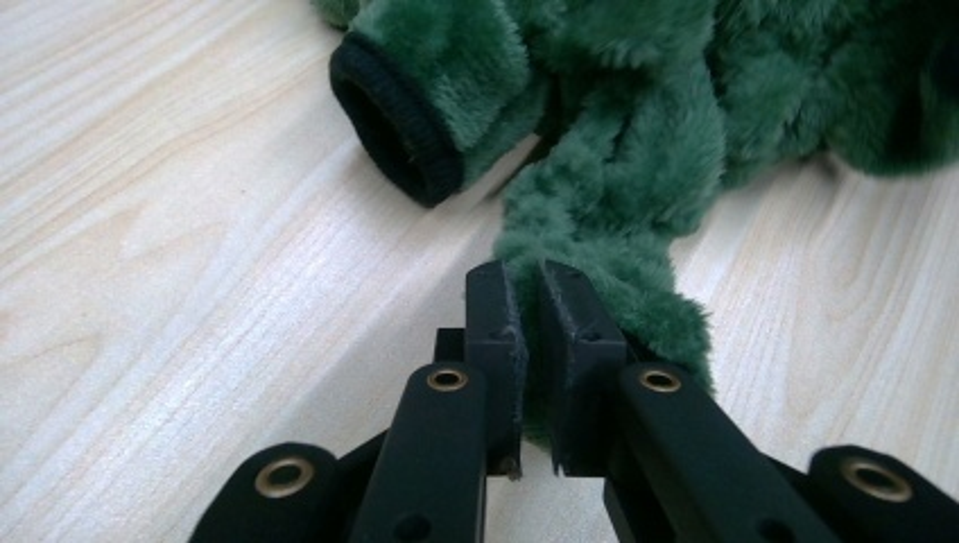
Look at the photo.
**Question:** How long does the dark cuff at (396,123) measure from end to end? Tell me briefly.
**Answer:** 45 mm, roughly.

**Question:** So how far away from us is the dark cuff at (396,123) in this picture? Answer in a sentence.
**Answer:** The dark cuff at (396,123) sits about 120 mm away.

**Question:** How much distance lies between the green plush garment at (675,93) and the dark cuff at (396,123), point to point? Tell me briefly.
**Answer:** Best guess: 67 mm.

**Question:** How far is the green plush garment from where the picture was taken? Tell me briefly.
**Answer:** 116 mm from the camera.

